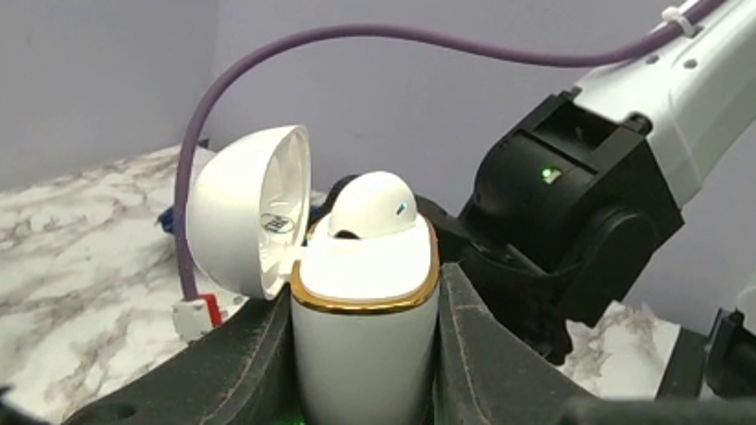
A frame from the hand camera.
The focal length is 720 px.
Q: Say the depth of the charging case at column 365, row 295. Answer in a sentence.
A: The distance from the camera to the charging case at column 365, row 295 comes out to 11 centimetres.
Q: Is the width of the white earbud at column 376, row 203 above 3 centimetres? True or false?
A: false
